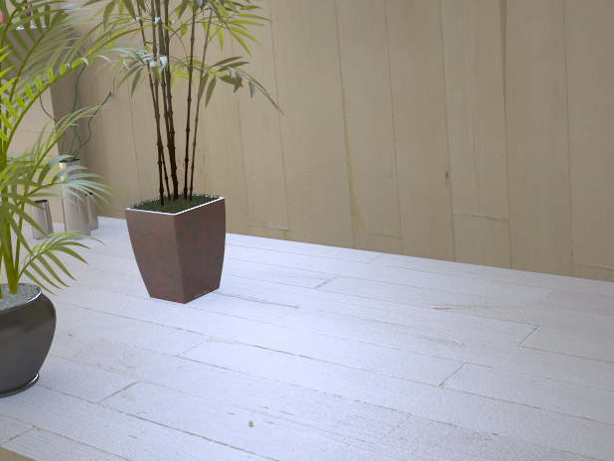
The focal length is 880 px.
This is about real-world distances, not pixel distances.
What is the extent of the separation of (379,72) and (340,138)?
27 centimetres

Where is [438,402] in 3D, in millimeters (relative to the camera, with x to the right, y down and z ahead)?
(263, 341, 1790)

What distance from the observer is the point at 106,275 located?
282 cm

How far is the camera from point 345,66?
2.70 m

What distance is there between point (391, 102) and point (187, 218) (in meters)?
0.71

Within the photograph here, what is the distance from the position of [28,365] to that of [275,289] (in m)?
0.77

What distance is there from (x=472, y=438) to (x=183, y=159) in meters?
1.88

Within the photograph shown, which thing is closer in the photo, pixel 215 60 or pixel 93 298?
pixel 93 298

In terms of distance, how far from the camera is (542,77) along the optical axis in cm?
232

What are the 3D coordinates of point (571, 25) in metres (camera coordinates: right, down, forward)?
(0.69, -0.53, 2.23)

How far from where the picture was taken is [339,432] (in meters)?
1.71

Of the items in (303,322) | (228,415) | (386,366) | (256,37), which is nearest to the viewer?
(228,415)

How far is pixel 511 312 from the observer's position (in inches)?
87.2

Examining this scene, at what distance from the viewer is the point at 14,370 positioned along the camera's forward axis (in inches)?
77.1

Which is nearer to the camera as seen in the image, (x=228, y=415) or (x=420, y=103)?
(x=228, y=415)

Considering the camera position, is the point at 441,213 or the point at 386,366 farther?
the point at 441,213

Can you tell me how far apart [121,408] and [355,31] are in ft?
4.38

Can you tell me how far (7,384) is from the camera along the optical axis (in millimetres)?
1980

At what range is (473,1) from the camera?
7.81ft

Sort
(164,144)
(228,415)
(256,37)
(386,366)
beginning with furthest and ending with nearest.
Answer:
(164,144) → (256,37) → (386,366) → (228,415)

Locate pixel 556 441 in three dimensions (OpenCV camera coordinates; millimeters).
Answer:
(448, 376, 1605)

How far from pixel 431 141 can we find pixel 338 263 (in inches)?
18.7

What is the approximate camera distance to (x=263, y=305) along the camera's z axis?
243 centimetres
